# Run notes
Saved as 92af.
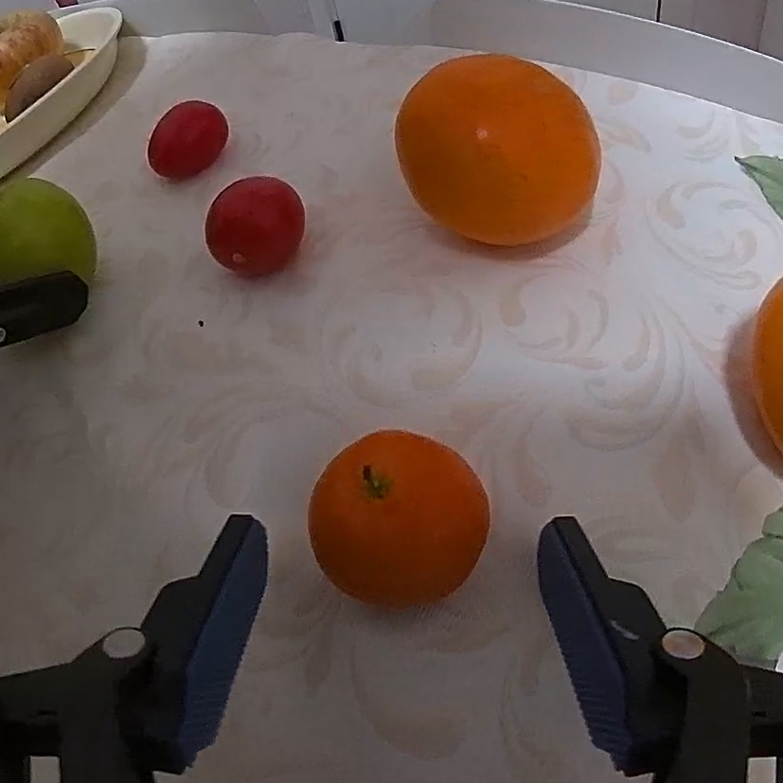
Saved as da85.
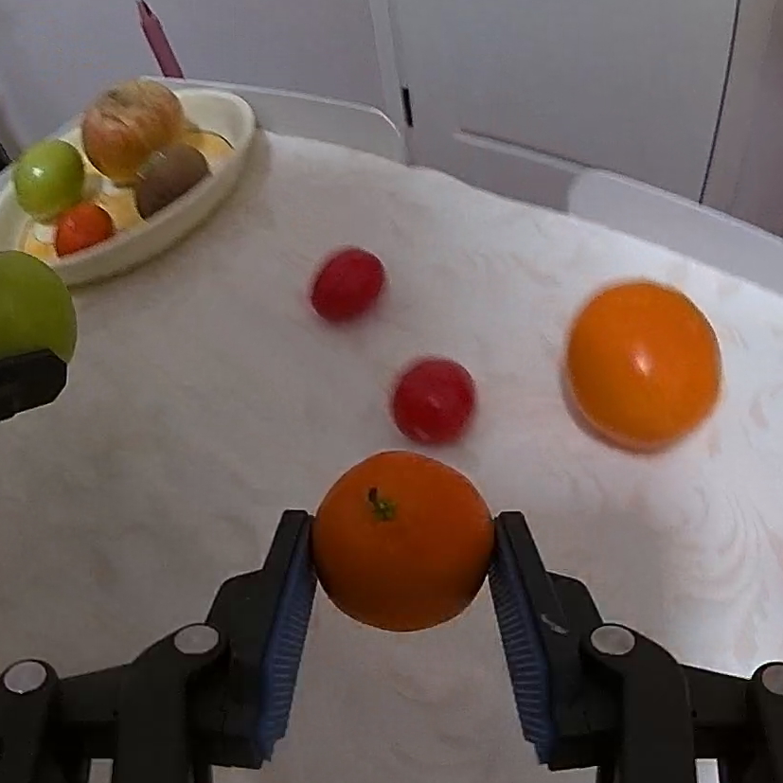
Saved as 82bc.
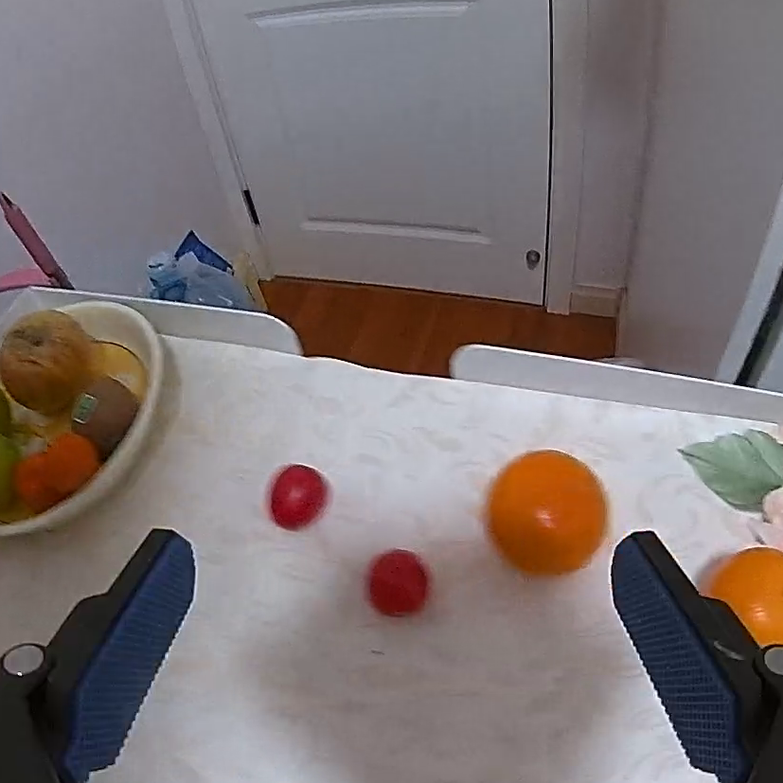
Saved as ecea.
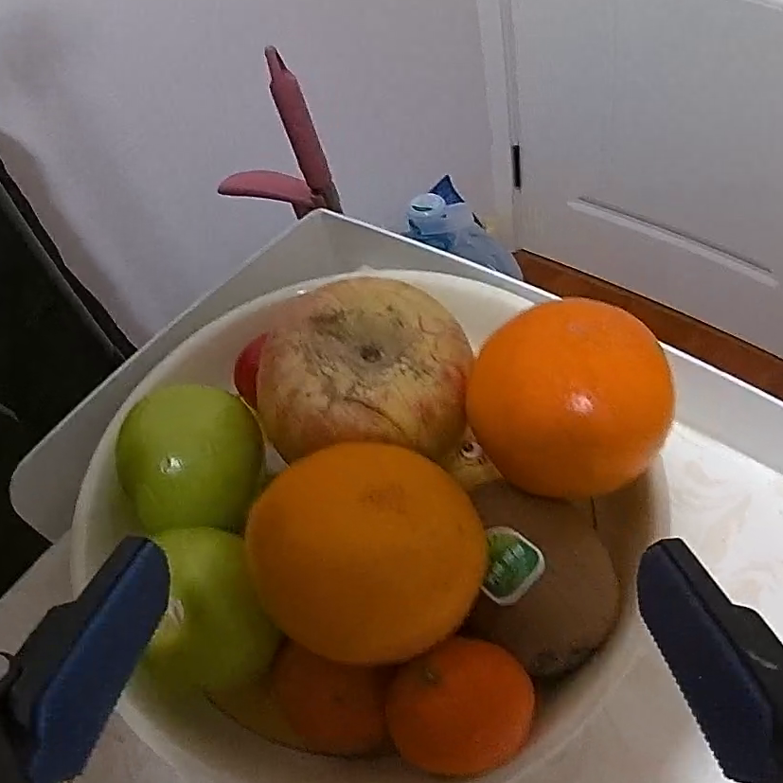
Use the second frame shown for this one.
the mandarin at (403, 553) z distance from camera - 3.9 inches
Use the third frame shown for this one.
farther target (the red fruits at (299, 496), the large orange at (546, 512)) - The red fruits
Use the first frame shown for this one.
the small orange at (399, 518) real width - 1.4 inches
